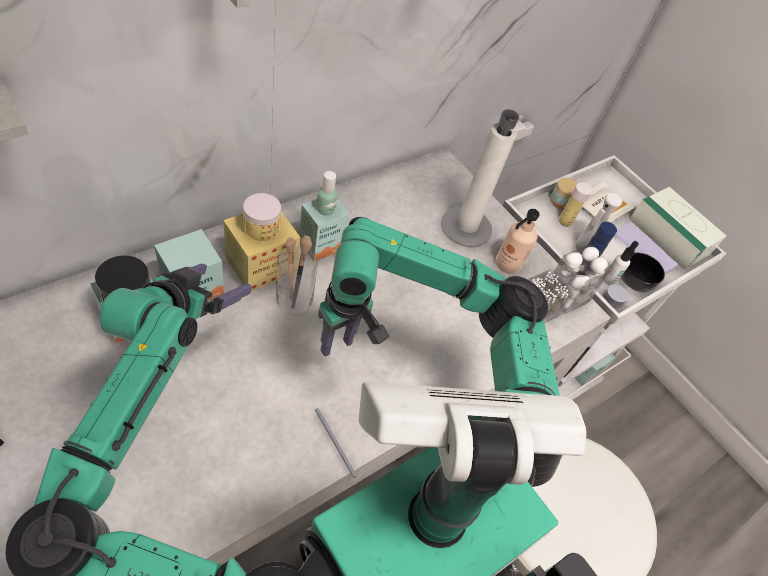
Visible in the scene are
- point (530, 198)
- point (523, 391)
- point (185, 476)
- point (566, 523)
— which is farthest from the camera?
point (530, 198)

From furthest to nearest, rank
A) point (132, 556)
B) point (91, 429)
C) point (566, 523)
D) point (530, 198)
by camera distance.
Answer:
point (530, 198) > point (566, 523) > point (91, 429) > point (132, 556)

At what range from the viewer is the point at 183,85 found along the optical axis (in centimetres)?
111.1

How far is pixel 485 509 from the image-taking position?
0.733m

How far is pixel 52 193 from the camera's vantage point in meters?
1.121

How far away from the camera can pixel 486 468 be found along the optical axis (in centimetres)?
54.2

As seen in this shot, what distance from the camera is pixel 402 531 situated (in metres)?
0.702

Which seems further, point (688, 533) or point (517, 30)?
point (688, 533)

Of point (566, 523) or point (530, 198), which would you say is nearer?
point (566, 523)

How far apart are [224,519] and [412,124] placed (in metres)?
1.022

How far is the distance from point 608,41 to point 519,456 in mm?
1640

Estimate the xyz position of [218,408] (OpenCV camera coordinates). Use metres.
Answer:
(-0.311, 0.226, 1.169)

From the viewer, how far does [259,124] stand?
50.53 inches

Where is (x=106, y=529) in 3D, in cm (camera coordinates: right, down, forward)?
(-32.5, 28.3, 73.1)

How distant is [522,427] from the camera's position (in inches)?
22.07

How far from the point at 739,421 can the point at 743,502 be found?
271 mm

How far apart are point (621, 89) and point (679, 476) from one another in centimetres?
132.6

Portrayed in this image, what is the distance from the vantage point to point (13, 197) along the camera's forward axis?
1082mm

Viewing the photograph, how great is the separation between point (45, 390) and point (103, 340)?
0.135 meters

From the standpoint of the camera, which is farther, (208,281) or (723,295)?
(723,295)

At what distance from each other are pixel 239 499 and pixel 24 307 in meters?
0.585

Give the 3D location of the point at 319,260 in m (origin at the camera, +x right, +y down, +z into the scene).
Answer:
(-0.147, -0.063, 1.423)

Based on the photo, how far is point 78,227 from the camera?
1212 mm
